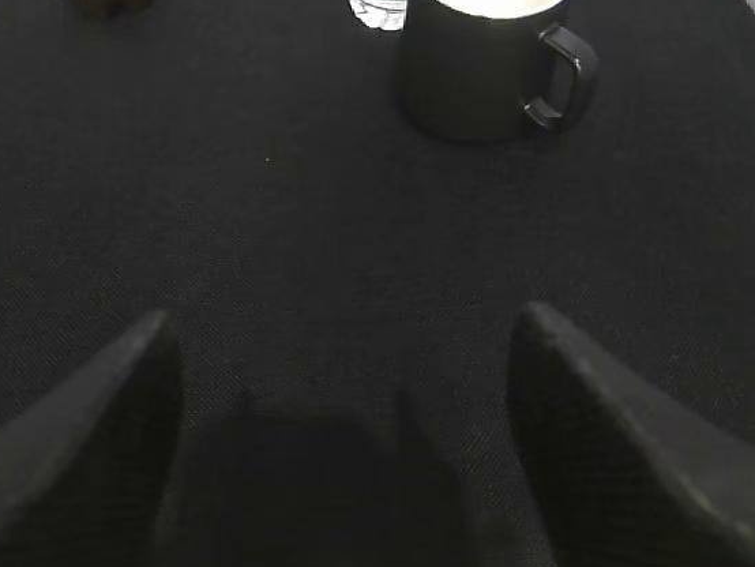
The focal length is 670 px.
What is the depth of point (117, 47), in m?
0.41
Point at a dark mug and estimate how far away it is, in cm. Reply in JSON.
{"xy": [485, 37], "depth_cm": 30.4}
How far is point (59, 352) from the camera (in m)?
0.29
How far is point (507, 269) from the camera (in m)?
0.31
